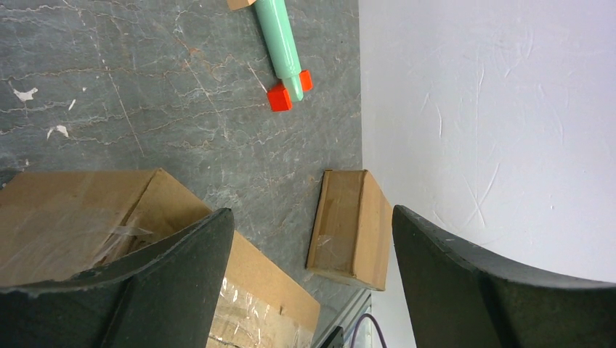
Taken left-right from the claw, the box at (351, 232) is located 6.0 centimeters to the right.
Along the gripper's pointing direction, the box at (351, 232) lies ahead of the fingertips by 14.8 centimeters.
